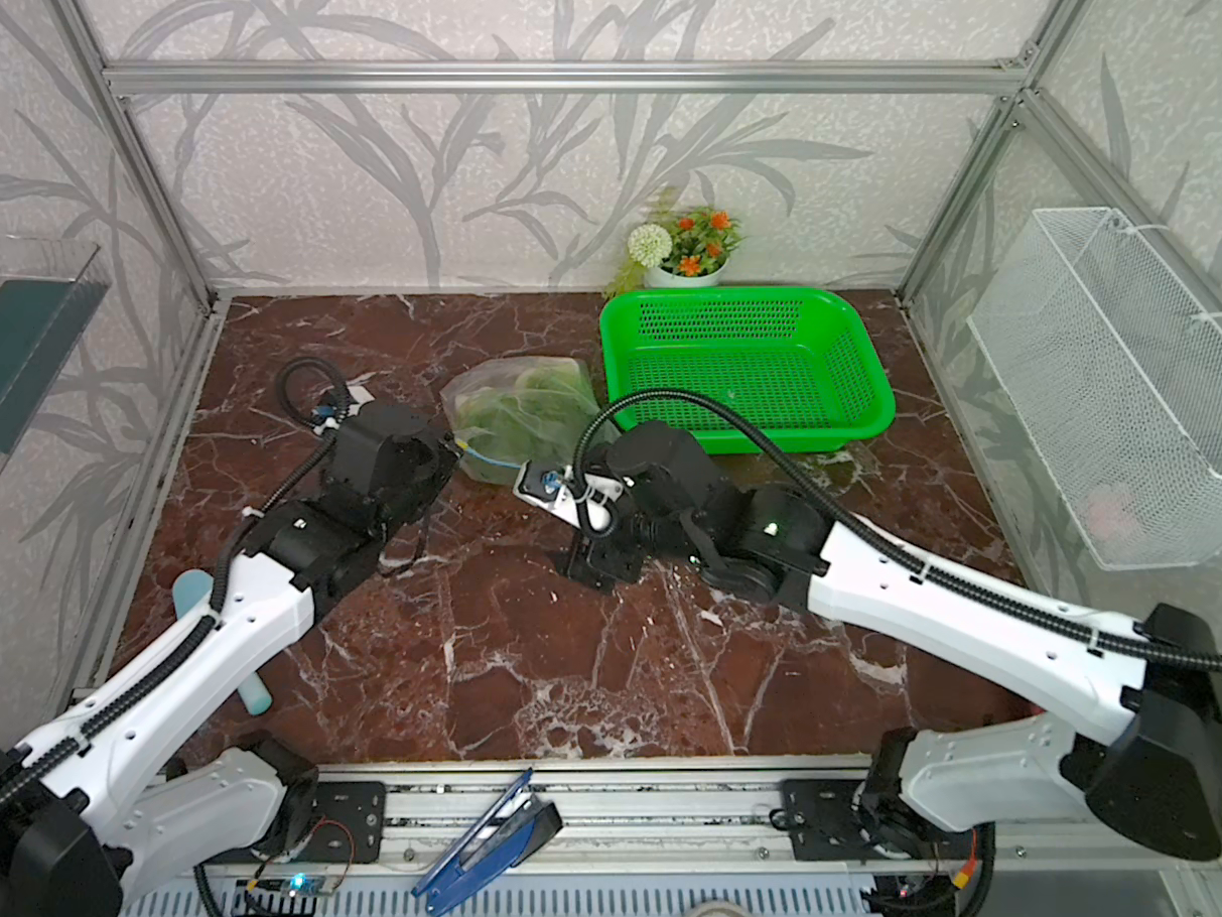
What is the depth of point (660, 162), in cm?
109.6
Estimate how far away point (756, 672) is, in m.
0.847
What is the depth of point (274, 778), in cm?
63.5
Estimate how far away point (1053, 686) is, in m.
0.432
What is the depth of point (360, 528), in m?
0.590
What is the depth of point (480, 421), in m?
0.878
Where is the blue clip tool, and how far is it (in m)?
(522, 816), 0.733 m
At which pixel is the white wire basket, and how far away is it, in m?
(1165, 439), 0.637 m
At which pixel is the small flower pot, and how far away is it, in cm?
(656, 276), 110.5 cm
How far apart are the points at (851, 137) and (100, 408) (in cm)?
110.8
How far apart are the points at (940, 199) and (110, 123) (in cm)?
120.2
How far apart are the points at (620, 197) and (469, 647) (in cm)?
68.0
